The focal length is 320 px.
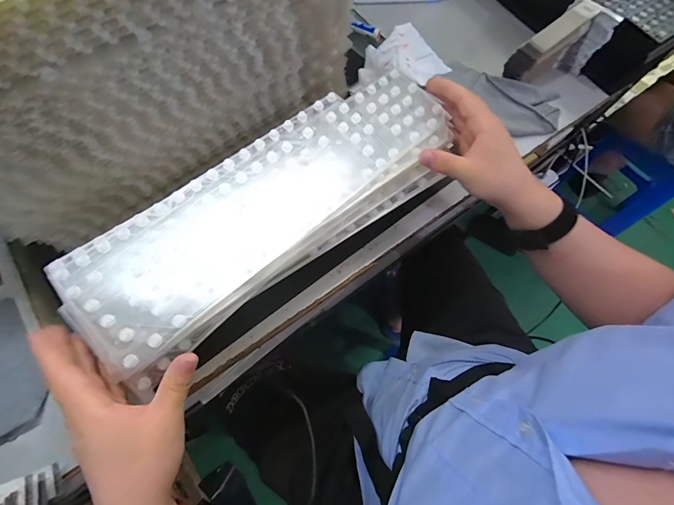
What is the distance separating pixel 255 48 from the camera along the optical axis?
30.7cm

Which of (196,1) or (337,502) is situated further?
(337,502)

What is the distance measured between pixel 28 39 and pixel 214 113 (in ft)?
0.48

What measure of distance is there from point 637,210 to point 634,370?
4.632 ft

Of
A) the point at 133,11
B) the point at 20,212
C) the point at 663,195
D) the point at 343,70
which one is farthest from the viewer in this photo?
the point at 663,195

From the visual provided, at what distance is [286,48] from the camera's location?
335 millimetres

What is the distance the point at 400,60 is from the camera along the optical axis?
0.50 m

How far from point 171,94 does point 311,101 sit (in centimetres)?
20.8

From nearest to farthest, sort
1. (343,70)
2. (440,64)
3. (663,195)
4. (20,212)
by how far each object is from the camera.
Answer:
(20,212), (343,70), (440,64), (663,195)

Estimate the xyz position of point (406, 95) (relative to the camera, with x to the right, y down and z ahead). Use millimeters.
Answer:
(78, -177, 366)

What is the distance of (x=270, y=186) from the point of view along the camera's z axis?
321 mm

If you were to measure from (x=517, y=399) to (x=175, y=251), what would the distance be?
1.072ft

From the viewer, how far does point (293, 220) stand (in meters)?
0.31

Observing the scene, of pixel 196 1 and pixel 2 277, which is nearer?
pixel 196 1

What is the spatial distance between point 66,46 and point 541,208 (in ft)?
1.39

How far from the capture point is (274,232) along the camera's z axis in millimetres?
309

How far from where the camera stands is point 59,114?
24.5 cm

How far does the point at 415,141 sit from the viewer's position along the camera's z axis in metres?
0.35

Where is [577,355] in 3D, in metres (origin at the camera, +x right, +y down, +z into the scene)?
(0.212, 0.091, 0.287)

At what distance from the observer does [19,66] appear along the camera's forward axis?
21.7cm

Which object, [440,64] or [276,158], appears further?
[440,64]

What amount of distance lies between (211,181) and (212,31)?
12.5 cm

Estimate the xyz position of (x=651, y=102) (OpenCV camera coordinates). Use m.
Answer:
(0.902, -0.432, 0.933)
